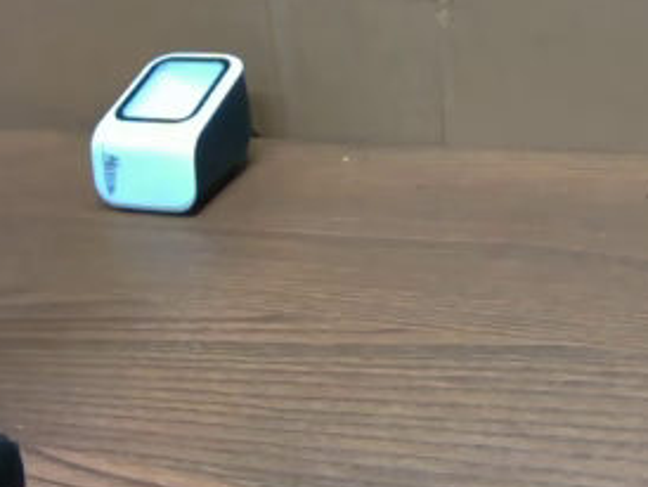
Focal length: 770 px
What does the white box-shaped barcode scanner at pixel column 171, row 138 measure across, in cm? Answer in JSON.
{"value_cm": 12.1}
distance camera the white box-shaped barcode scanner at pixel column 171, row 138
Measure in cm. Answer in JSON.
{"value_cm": 55.2}
